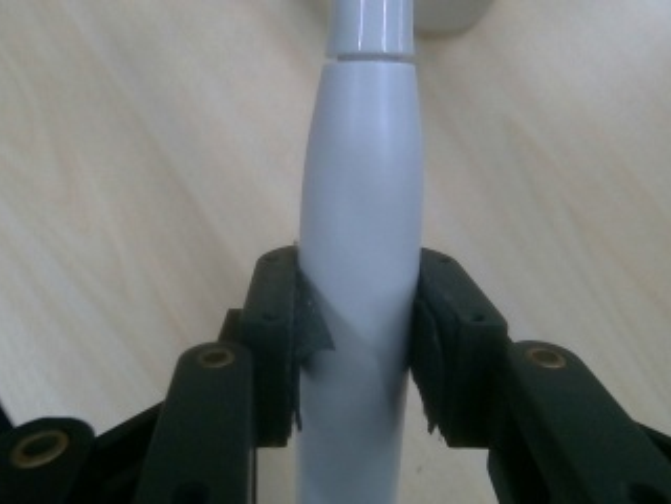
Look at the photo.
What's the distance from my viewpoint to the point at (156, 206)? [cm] Around 19.5 centimeters
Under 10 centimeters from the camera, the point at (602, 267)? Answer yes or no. No
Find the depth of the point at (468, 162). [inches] Around 8.7 inches
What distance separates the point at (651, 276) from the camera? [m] Around 0.229 meters
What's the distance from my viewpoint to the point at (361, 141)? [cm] Around 8.0 centimeters
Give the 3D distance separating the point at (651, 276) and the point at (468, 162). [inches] Around 4.1 inches
